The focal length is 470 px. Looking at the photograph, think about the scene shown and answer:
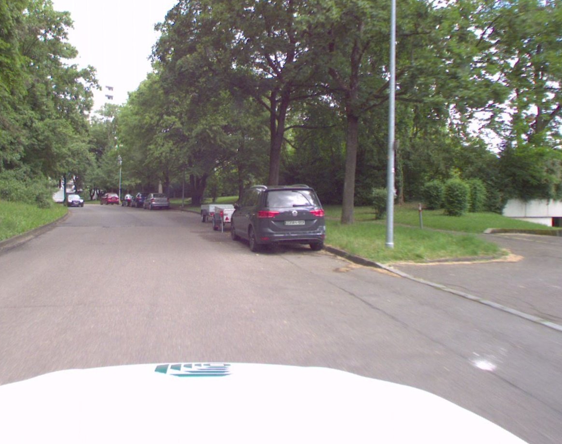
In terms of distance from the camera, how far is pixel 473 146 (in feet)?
111

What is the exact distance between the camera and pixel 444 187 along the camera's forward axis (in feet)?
98.2

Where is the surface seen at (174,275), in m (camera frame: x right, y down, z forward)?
(-1.96, 0.95, 8.25)

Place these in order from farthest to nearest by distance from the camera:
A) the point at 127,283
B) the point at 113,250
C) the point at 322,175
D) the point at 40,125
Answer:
the point at 322,175
the point at 40,125
the point at 113,250
the point at 127,283

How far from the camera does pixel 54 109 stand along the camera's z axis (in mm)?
32857

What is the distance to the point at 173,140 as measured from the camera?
35.7 m

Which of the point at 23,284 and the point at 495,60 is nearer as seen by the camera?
the point at 23,284

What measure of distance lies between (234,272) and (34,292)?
3615 mm

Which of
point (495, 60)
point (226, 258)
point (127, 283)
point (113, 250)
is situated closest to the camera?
point (127, 283)

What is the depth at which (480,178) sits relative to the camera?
29.7m

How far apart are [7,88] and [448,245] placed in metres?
13.1

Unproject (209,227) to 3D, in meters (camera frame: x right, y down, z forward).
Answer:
(-3.10, 0.23, 19.20)

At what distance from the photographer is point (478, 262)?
33.6 feet

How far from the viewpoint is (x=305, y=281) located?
26.2ft

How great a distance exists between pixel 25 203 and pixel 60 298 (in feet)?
71.8

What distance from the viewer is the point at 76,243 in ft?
42.7

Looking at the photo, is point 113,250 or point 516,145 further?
point 516,145

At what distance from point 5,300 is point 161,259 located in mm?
4341

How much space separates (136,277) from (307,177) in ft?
103

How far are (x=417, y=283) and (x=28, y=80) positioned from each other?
456 inches

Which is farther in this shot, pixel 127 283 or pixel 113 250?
pixel 113 250

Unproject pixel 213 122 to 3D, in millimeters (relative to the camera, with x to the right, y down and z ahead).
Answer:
(-4689, -6516, 30528)

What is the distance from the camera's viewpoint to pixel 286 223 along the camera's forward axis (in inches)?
443
